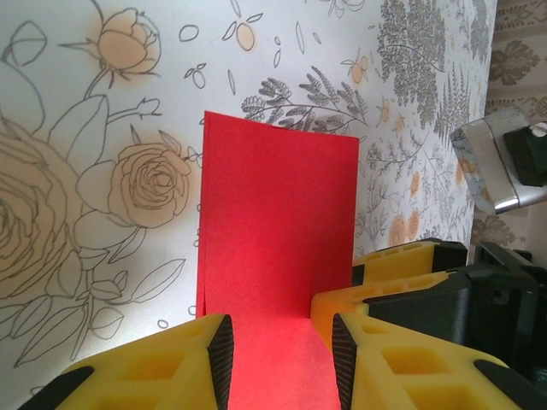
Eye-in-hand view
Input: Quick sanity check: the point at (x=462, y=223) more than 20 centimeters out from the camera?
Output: yes
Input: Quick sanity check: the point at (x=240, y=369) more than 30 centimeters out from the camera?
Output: no
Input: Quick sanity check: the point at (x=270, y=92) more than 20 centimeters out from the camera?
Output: no
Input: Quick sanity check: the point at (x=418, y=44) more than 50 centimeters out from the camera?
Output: no
